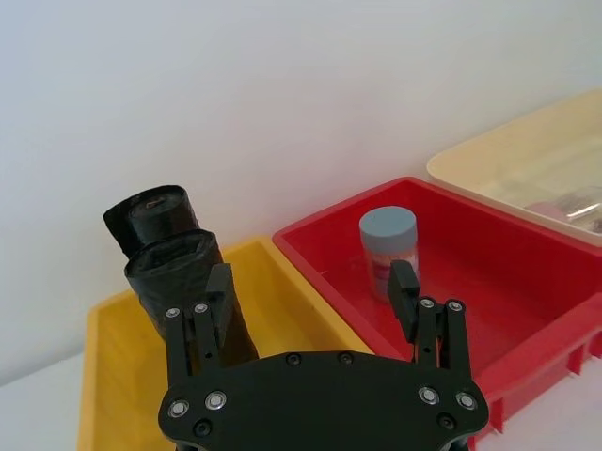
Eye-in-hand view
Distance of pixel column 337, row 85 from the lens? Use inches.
about 15.9 inches
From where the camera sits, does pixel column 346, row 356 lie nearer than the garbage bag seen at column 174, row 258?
yes
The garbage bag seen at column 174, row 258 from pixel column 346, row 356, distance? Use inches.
about 4.4 inches
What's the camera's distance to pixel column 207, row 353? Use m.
about 0.130 meters
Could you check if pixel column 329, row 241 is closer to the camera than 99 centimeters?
yes
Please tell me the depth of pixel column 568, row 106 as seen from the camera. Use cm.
about 53.0 centimeters
